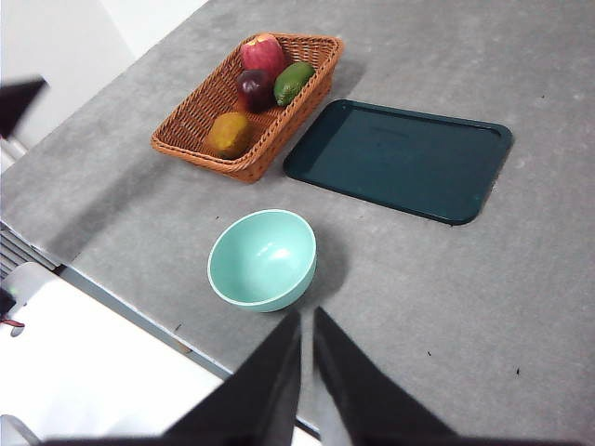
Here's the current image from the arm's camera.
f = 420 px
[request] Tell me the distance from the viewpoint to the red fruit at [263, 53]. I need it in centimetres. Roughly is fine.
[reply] 66 cm
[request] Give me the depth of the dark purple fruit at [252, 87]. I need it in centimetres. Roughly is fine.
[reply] 63 cm
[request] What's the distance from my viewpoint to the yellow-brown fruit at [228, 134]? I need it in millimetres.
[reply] 587 mm
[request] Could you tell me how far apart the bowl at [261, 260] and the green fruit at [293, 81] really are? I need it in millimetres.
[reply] 285 mm
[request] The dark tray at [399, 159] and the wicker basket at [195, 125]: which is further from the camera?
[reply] the wicker basket
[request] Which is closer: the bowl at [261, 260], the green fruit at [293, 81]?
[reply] the bowl
